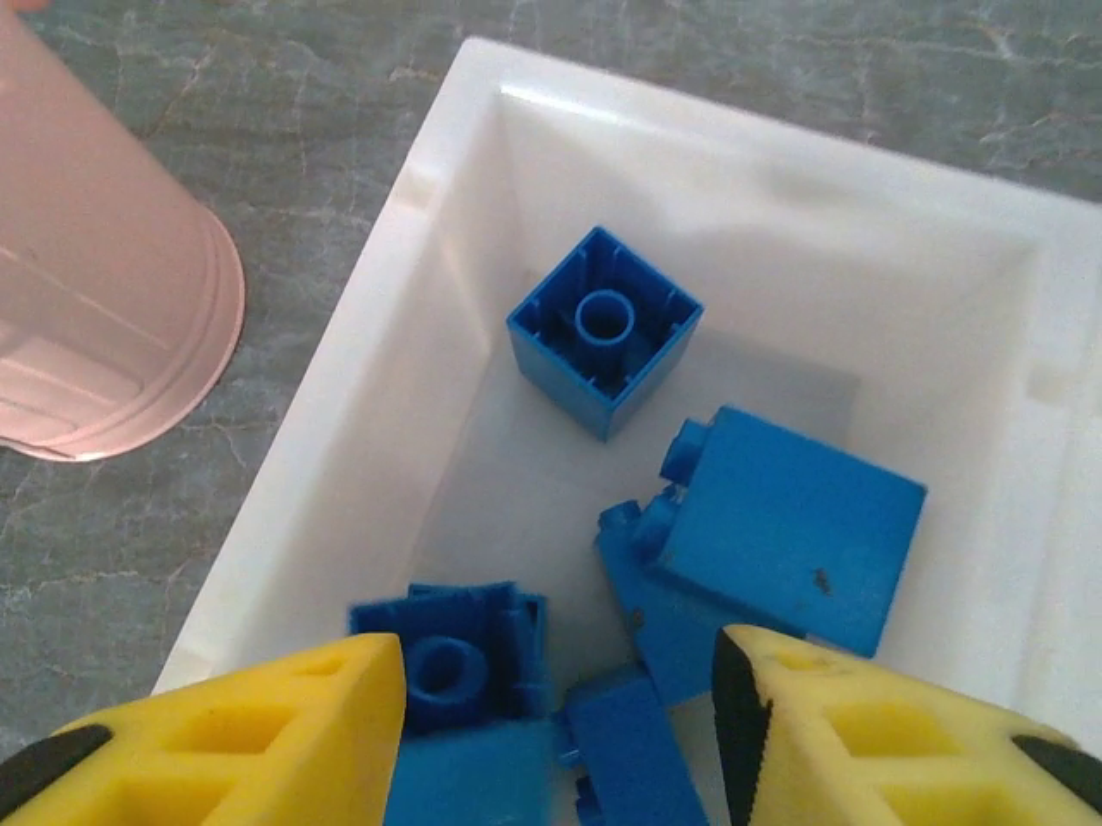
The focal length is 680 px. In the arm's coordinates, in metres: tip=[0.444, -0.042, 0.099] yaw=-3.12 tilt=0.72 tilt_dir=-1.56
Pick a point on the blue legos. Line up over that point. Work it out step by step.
Blue legos: at (784, 536)
Spot straight below the gripper: (554, 636)
Error right in the image ≈ 0.040 m
Error up in the image ≈ 0.019 m
Image right, in the arm's axes = (cos(yaw), sin(yaw)) = (cos(-3.12), sin(-3.12)) = (-1.000, -0.022)
Image up, in the arm's axes = (-sin(yaw), cos(yaw)) = (0.022, -1.000)
Move = error right · image right + error up · image up = 0.040 · (-1.000, -0.022) + 0.019 · (0.022, -1.000) = (-0.040, -0.020) m
New position = tip + move = (0.444, -0.042) + (-0.040, -0.020) = (0.404, -0.062) m
Distance to move = √((-0.040)² + (-0.020)²) = 0.045 m
Already lined up (within 0.02 m)? 0.045 ≥ 0.02, so no
